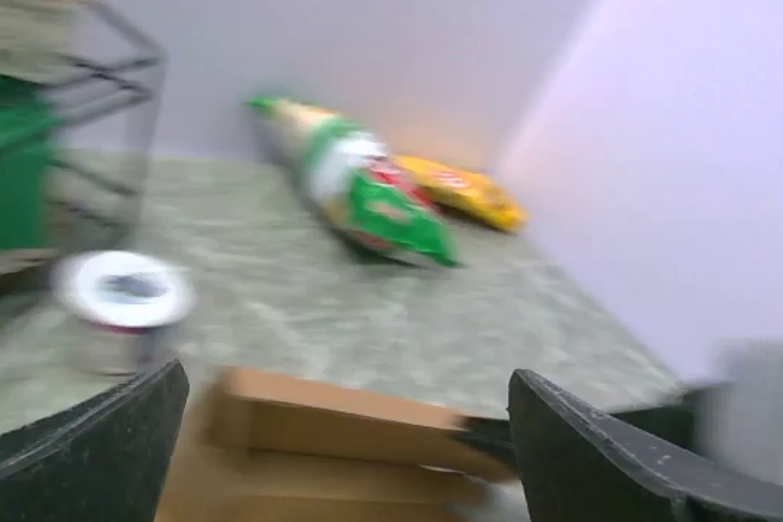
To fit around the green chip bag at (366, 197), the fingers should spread 0.10 m.
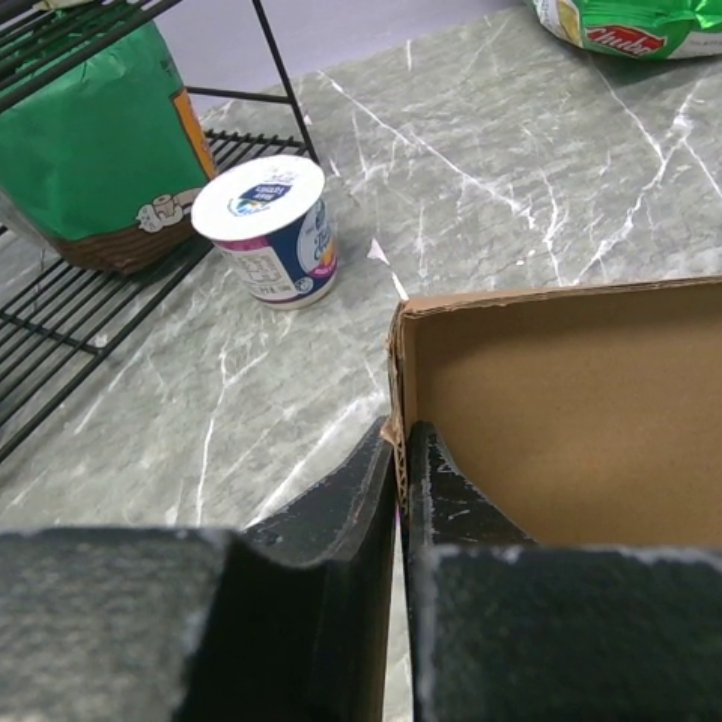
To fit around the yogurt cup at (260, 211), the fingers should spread 0.06 m.
